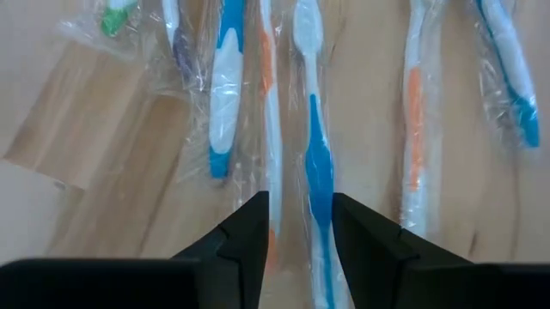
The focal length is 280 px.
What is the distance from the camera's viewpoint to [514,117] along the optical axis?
0.134m

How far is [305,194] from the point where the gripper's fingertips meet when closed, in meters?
0.020

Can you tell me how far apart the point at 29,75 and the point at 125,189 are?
0.078 m

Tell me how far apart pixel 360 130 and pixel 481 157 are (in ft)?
0.195

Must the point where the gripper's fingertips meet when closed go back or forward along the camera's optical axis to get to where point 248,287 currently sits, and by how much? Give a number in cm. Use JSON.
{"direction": "back", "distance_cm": 4.3}

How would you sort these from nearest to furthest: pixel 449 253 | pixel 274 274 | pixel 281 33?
1. pixel 449 253
2. pixel 274 274
3. pixel 281 33

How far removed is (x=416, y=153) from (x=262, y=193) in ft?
0.254

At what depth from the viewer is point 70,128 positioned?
133 millimetres

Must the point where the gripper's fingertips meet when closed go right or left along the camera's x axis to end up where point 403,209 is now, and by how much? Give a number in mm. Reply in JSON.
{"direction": "right", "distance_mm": 47}

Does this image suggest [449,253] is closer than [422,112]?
Yes

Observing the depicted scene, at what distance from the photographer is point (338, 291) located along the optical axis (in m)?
0.117

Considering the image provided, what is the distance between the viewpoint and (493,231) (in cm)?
12.6

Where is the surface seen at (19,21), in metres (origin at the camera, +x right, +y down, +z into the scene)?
(-0.132, -0.069, 0.143)

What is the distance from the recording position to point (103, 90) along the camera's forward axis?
13.7 cm

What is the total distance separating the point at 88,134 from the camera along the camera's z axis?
0.435 ft

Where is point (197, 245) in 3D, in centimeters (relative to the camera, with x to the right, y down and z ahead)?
(-1.8, 2.1, 6.4)

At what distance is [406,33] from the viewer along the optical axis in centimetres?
14.5

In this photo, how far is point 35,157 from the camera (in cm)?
13.0

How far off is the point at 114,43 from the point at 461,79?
0.178 metres

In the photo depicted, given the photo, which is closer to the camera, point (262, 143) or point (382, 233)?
point (382, 233)

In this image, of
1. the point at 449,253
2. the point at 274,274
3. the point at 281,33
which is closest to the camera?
the point at 449,253

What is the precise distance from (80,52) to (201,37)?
6.2cm

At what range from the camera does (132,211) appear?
126 mm

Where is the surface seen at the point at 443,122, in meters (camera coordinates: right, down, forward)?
(0.082, -0.016, 0.136)

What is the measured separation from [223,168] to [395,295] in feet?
0.285

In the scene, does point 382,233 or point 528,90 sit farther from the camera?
point 528,90

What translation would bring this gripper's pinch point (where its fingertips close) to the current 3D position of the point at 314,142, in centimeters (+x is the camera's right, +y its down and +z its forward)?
(0.8, -2.5, 2.0)
